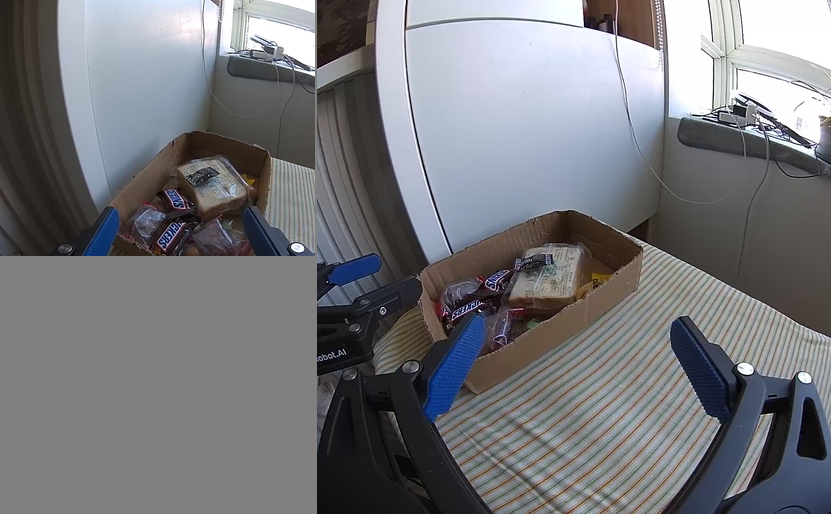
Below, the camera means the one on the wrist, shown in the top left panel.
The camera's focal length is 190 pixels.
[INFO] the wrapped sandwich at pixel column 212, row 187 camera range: 25 cm
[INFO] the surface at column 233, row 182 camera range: 25 cm
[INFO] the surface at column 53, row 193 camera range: 30 cm
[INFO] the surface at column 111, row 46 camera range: 22 cm
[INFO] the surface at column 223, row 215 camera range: 23 cm
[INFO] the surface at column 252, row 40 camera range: 96 cm
